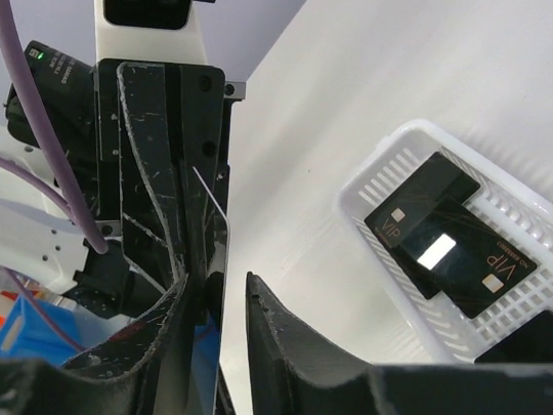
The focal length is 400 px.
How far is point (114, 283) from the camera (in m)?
0.51
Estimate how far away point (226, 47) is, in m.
0.72
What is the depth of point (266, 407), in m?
0.09
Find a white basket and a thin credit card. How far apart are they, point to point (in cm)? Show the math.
White basket: at (504, 204), depth ≈ 28.3 cm
Thin credit card: at (474, 265), depth ≈ 28.1 cm
Gap in the image plane ≈ 4.9 cm
Depth gap = 28.3 - 28.1 = 0.2 cm
Distance = √(gap in the image plane² + depth gap²) = √(4.9² + 0.2²) = 4.9 cm
